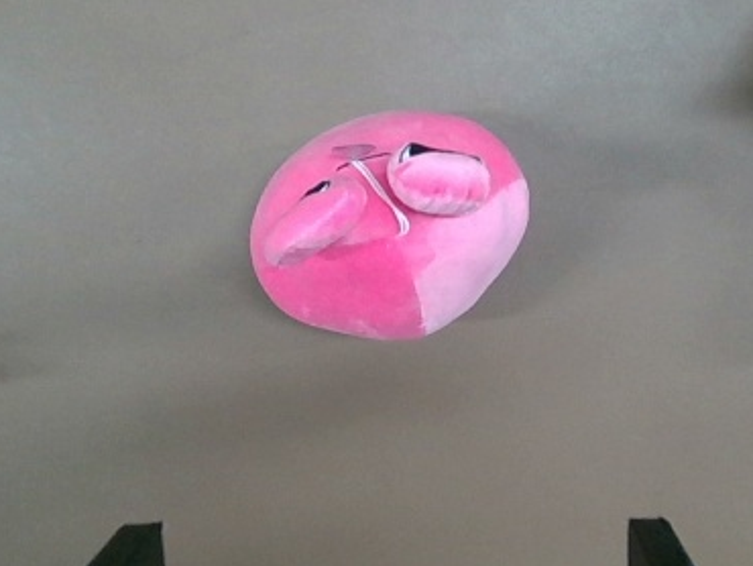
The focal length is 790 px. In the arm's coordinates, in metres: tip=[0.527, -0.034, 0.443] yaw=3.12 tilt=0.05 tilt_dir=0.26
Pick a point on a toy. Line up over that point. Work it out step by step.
Toy: pixel (387, 231)
Spot straight below the gripper: (449, 277)
Gap right in the image ≈ -0.035 m
Gap up in the image ≈ 0.031 m
Image right, in the arm's axes = (cos(yaw), sin(yaw)) = (cos(3.12), sin(3.12)) = (-1.000, 0.022)
Image up, in the arm's axes = (-sin(yaw), cos(yaw)) = (-0.022, -1.000)
Move = gap right * image right + gap up * image up = -0.035 * (-1.000, 0.022) + 0.031 * (-0.022, -1.000) = (0.034, -0.032) m
New position = tip + move = (0.527, -0.034) + (0.034, -0.032) = (0.561, -0.066) m
Distance to move = sqrt(0.034^2 + (-0.032)^2) = 0.047 m
Lined up already (within 0.02 m)? 0.047 >= 0.02, so no
